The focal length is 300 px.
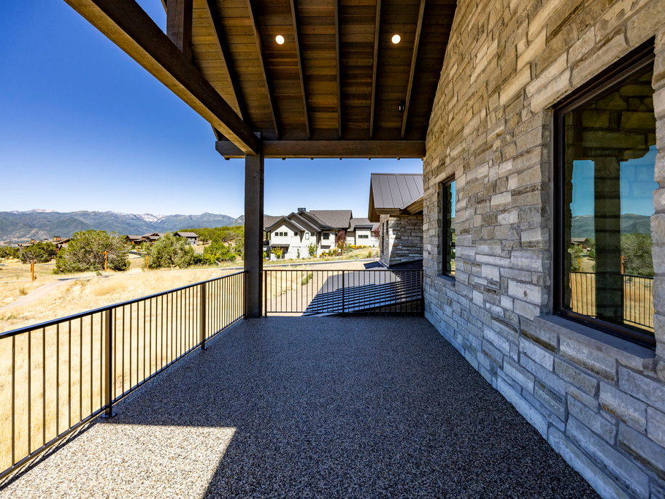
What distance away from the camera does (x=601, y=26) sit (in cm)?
168

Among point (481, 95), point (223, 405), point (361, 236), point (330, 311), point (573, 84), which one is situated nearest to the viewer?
point (573, 84)

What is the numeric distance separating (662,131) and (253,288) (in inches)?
211

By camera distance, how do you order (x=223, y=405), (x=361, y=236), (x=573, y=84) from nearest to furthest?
(x=573, y=84), (x=223, y=405), (x=361, y=236)

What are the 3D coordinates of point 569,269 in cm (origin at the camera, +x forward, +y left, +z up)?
(213, -171, -15)

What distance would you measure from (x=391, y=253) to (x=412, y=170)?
11121 mm

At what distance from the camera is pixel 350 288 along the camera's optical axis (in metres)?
7.59

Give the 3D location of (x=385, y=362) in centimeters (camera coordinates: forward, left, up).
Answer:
(355, -64, -135)

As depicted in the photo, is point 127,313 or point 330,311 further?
point 127,313

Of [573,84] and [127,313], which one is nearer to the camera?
[573,84]

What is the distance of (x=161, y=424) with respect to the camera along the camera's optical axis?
7.85 ft

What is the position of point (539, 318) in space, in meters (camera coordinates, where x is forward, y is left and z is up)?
(2.16, -1.51, -0.51)

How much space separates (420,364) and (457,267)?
133 centimetres

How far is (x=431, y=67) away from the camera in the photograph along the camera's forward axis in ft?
15.3

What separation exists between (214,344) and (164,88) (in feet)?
10.8

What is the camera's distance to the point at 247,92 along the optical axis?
5.00m

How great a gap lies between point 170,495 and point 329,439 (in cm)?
101

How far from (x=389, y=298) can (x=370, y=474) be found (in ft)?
14.3

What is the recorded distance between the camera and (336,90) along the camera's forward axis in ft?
16.2

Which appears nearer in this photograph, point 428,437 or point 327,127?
point 428,437

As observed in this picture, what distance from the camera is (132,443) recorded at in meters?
2.16

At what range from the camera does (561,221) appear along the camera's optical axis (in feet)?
7.13

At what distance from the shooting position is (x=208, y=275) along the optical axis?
17.5 metres
